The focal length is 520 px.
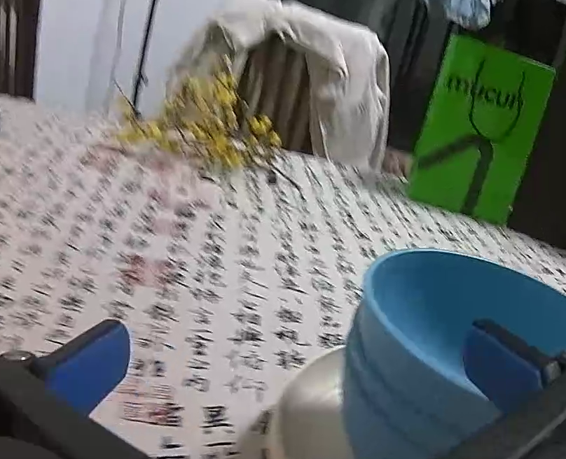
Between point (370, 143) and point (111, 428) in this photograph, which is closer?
point (111, 428)

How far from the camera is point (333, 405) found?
32.4cm

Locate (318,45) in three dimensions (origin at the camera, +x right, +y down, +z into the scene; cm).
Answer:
(9.9, -52.1, 141.8)

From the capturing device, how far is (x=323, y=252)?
58.6 cm

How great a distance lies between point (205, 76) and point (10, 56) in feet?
1.795

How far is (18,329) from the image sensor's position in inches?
13.35

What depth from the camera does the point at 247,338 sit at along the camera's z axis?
16.12 inches

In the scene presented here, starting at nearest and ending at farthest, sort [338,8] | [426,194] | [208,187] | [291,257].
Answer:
1. [291,257]
2. [208,187]
3. [426,194]
4. [338,8]

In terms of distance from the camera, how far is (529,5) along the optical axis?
2.970 m

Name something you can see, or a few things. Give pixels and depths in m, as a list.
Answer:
- yellow flower sprig [212, 129]: 0.757 m
- blue bowls [408, 380]: 0.199 m
- green bag [482, 129]: 0.786 m

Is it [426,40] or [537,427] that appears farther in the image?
[426,40]

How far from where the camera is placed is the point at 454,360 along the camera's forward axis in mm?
307

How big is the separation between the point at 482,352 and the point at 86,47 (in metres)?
2.075

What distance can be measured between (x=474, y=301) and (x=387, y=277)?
68 millimetres

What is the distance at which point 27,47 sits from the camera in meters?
1.194

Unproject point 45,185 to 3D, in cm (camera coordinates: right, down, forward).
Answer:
(-27.3, -4.7, 55.8)

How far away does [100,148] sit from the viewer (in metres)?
0.715

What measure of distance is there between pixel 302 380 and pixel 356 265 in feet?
0.895
